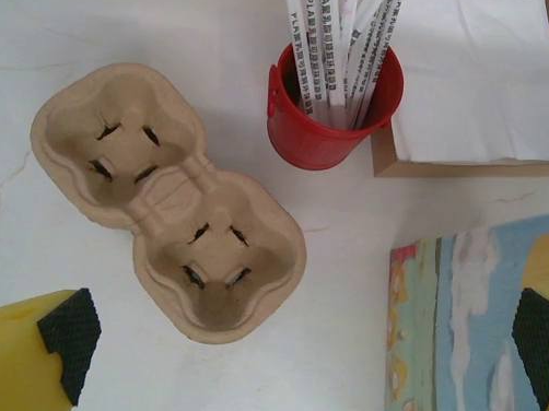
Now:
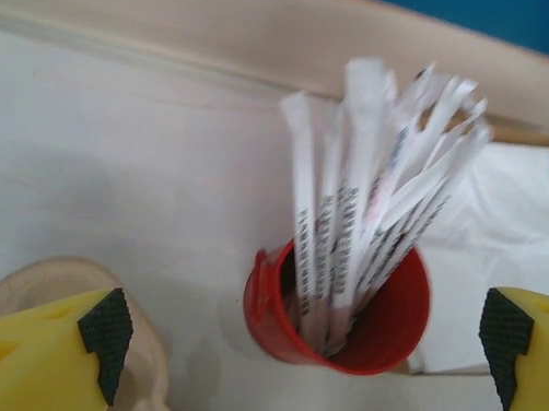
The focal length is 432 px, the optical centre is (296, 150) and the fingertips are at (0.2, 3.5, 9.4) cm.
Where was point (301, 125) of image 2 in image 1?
out of view
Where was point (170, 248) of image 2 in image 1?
[208, 87]
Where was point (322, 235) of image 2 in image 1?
[311, 35]
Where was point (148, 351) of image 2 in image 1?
[190, 124]
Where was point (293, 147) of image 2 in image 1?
out of view
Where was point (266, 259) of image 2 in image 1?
[273, 67]
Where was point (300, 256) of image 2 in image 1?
[297, 57]
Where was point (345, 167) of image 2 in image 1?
out of view
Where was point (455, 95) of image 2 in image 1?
out of view
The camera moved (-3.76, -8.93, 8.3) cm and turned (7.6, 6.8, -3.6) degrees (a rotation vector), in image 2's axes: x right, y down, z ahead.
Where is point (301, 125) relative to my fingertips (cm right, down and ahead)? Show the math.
Match in image 1: out of view, so can't triangulate
Depth: about 20.1 cm
Right of the camera = (x - centre x) * depth / focal length = (301 - 296) * 20.1 / 432 = 0.2 cm
Down from the camera = (y - centre y) * depth / focal length = (125 - 150) * 20.1 / 432 = -1.2 cm
Offset = (right, down, depth) - fingertips = (0.2, -1.2, 20.1) - (0.2, 3.5, 9.4) = (0.0, -4.7, 10.7) cm
Between the fingers? no
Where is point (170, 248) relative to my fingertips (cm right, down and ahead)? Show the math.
Match in image 1: (208, 87)
Lens distortion: small
Without the rotation = (208, 87) rotated by (-7.6, -6.8, 3.6) degrees = (157, 137)
Parallax in y = 137 - 248 = -111 px
Pixels from centre = 137 - 150 = -13 px
Depth = (focal length * move down - pixels from centre * move ahead) / parallax = (432 * (-8.93) - (-13) * 8.3) / (-111) = (-3857.76 - (-107.9)) / (-111) = -3749.86 / (-111) = 33.8 cm
Right of the camera = (x - centre x) * depth / focal length = (170 - 296) * 33.8 / 432 = -9.9 cm
Down from the camera = (y - centre y) * depth / focal length = (248 - 150) * 33.8 / 432 = 7.7 cm
Offset = (right, down, depth) - fingertips = (-9.9, 7.7, 33.8) - (0.2, 3.5, 9.4) = (-10.1, 4.2, 24.4) cm
Between the fingers? no
